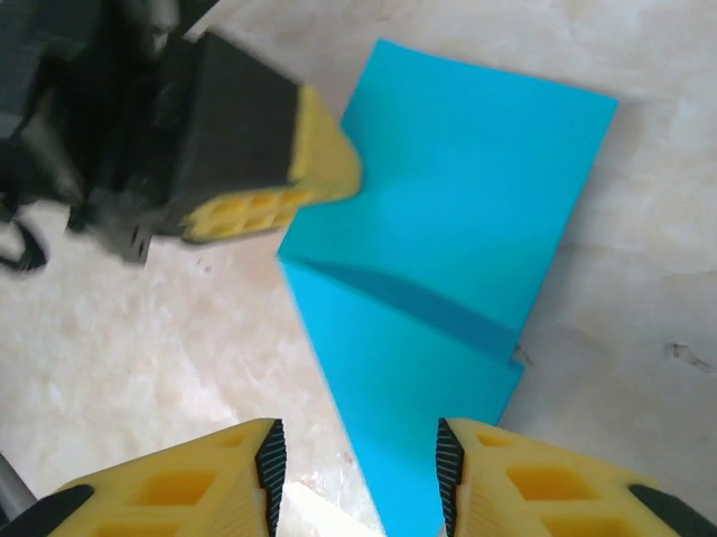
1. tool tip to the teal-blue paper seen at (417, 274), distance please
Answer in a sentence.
I estimate 8.5 cm.
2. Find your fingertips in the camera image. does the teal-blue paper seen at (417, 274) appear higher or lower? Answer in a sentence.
In the camera image, the teal-blue paper seen at (417, 274) appears higher than the fingertips.
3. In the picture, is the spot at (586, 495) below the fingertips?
Yes.
